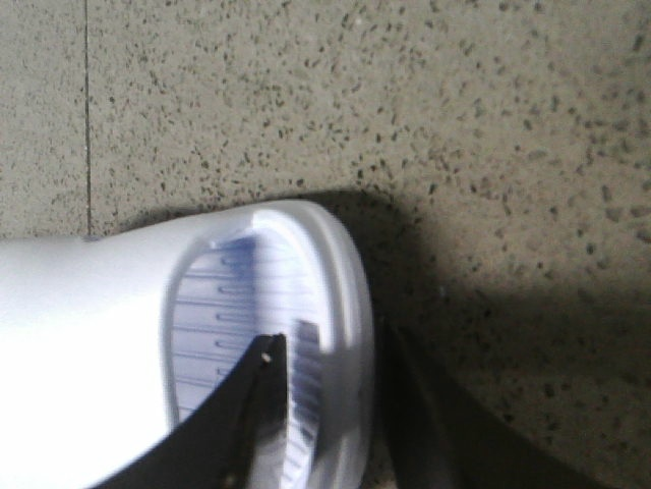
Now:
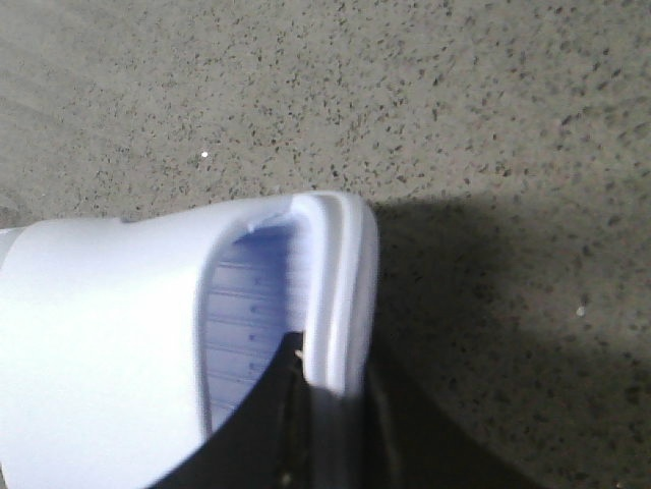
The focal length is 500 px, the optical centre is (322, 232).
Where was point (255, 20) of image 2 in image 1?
out of view
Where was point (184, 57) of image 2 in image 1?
out of view
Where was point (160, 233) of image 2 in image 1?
moved
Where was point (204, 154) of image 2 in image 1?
out of view
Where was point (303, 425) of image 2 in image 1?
on the gripper
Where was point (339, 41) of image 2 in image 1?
out of view
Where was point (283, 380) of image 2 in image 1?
on the gripper
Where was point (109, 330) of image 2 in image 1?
out of view
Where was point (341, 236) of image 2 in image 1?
moved
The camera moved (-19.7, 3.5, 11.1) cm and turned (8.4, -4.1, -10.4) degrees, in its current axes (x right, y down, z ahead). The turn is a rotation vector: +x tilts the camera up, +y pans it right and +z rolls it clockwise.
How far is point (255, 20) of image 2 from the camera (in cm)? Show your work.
In image 1: out of view, so can't triangulate
Estimated depth: about 27.1 cm
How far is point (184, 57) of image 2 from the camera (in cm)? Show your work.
In image 1: out of view, so can't triangulate
Estimated depth: about 30.7 cm
